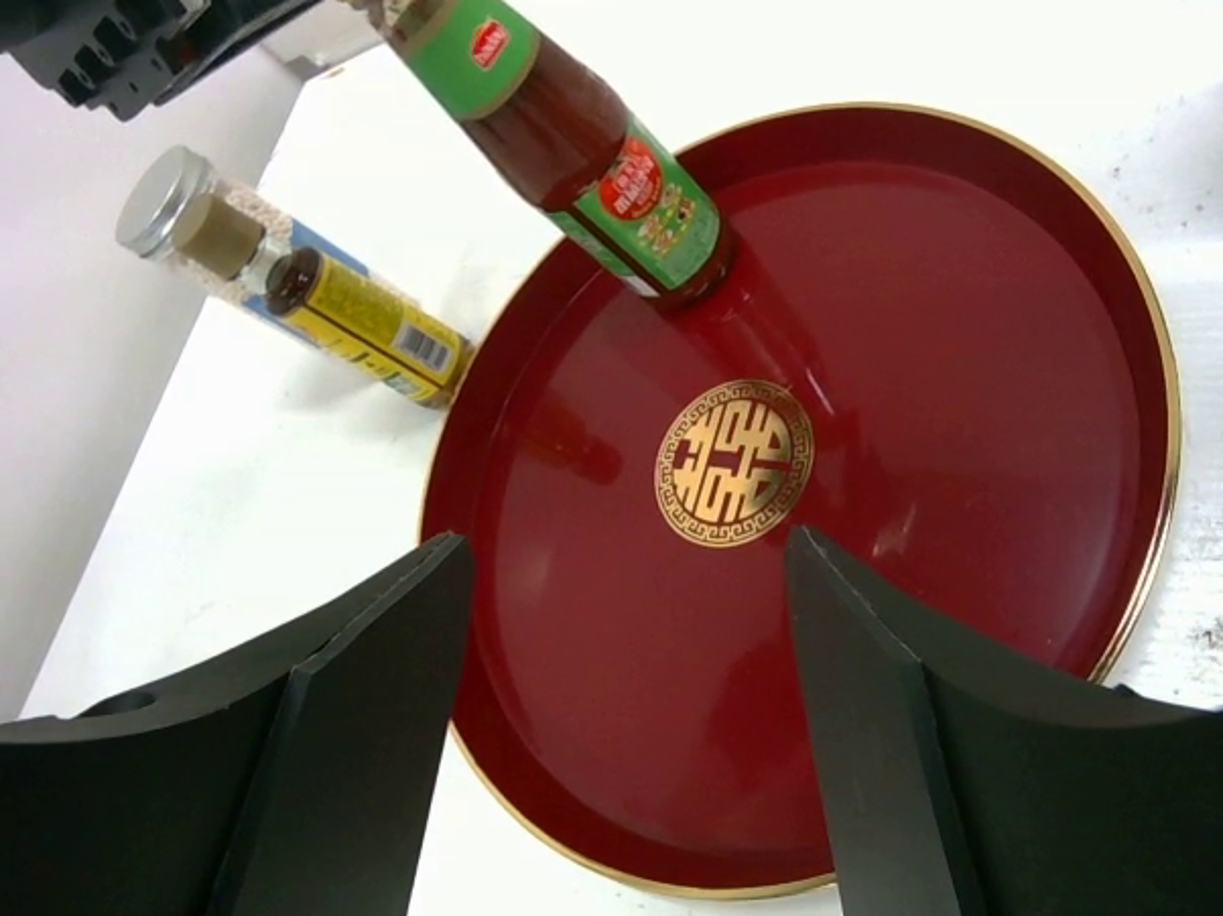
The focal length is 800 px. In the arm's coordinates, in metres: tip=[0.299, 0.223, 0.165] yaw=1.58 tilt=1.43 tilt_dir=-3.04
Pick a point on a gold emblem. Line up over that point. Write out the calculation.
Gold emblem: at (734, 466)
Going straight down, the gripper lands at: (887, 689)
Error right in the image ~ -0.045 m
Error up in the image ~ 0.092 m
Image right, in the arm's axes = (cos(yaw), sin(yaw)) = (cos(1.58), sin(1.58)) = (-0.009, 1.000)
Image up, in the arm's axes = (-sin(yaw), cos(yaw)) = (-1.000, -0.009)
Move = error right * image right + error up * image up = -0.045 * (-0.009, 1.000) + 0.092 * (-1.000, -0.009) = (-0.092, -0.046) m
New position = tip + move = (0.299, 0.223) + (-0.092, -0.046) = (0.207, 0.177) m
Length of the move = sqrt((-0.092)**2 + (-0.046)**2) = 0.103 m
Lined up before moving (within 0.02 m)? 0.103 >= 0.02, so no
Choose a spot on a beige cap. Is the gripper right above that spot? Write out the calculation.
Beige cap: at (214, 234)
Going straight down, the gripper lands at: (887, 689)
Error right in the image ~ -0.200 m
Error up in the image ~ 0.184 m
Image right, in the arm's axes = (cos(yaw), sin(yaw)) = (cos(1.58), sin(1.58)) = (-0.009, 1.000)
Image up, in the arm's axes = (-sin(yaw), cos(yaw)) = (-1.000, -0.009)
Move = error right * image right + error up * image up = -0.200 * (-0.009, 1.000) + 0.184 * (-1.000, -0.009) = (-0.182, -0.202) m
New position = tip + move = (0.299, 0.223) + (-0.182, -0.202) = (0.117, 0.021) m
Length of the move = sqrt((-0.182)**2 + (-0.202)**2) = 0.272 m
Lined up (within 0.02 m)? 0.272 >= 0.02, so no
